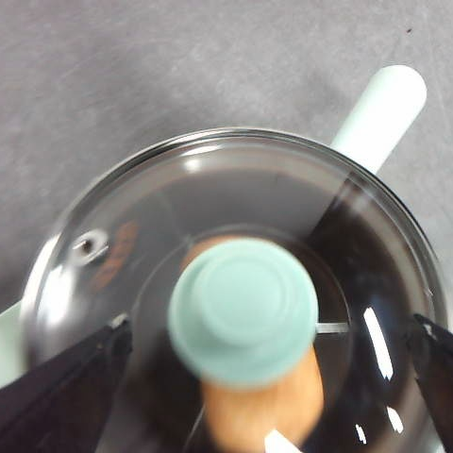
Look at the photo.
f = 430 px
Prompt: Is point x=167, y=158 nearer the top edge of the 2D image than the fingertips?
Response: Yes.

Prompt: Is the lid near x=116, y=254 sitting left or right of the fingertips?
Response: Should be left.

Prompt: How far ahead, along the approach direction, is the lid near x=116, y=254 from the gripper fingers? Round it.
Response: Close to 0.06 meters.

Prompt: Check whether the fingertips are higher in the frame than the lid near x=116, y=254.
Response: No.

